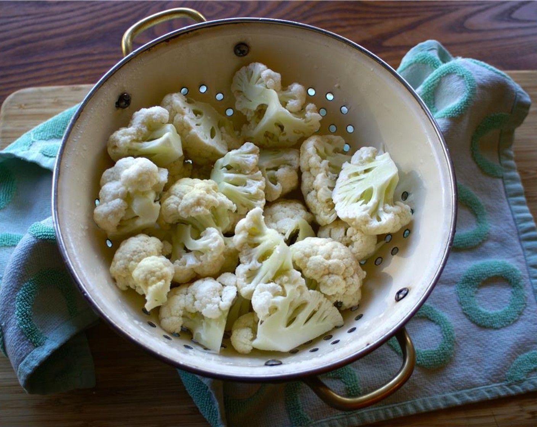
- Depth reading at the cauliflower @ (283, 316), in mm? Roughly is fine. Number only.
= 509
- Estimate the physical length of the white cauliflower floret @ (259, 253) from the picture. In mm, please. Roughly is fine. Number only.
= 60
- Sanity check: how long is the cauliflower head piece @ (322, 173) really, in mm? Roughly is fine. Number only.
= 63
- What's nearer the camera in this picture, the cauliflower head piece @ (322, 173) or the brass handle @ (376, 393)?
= brass handle
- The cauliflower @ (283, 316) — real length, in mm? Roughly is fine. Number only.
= 67
